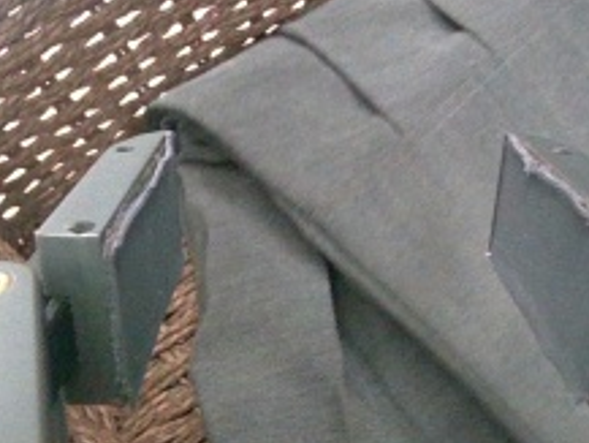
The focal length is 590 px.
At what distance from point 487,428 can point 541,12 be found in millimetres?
142

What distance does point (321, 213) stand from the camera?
184 millimetres

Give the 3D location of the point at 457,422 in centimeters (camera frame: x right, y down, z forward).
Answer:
(4.8, 5.9, 17.7)

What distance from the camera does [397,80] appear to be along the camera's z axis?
20.6cm

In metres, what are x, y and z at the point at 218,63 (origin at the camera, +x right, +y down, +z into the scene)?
(-0.031, -0.064, 0.234)

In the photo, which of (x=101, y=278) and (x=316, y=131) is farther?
(x=316, y=131)

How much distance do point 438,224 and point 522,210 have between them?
8.1 centimetres

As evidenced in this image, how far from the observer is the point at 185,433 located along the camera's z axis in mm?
212

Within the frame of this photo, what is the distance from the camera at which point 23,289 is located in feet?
0.239

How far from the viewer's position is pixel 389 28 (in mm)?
216

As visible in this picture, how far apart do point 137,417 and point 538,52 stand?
0.629 feet

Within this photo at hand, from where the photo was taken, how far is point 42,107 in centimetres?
20.3

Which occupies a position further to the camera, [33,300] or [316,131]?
[316,131]

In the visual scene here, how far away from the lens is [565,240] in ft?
0.287

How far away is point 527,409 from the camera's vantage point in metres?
0.153

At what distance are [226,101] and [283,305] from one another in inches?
2.90

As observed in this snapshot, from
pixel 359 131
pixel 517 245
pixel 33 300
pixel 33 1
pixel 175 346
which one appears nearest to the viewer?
pixel 33 300

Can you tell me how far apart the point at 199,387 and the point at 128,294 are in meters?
0.104

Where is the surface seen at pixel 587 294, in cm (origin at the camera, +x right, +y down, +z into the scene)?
(4.1, 1.0, 8.2)

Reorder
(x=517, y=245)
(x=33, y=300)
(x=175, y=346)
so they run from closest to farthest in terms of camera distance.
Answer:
(x=33, y=300) → (x=517, y=245) → (x=175, y=346)

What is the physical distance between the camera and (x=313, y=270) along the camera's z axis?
0.185 meters

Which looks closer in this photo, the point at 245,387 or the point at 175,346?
the point at 245,387

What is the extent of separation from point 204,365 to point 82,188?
0.106m
